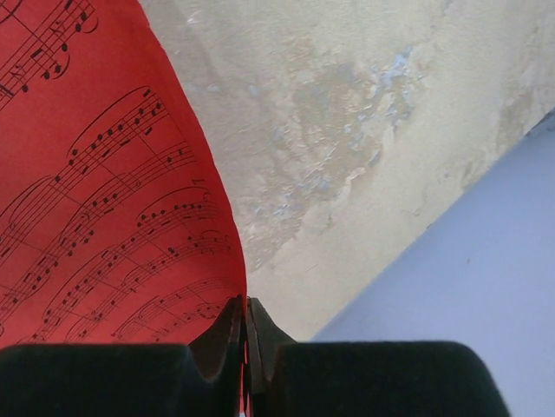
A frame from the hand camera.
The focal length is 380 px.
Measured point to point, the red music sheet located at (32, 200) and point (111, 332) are 7.8 centimetres apart.
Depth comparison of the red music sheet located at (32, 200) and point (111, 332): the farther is point (111, 332).
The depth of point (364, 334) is 34.2 centimetres.
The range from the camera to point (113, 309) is 16.7 centimetres.
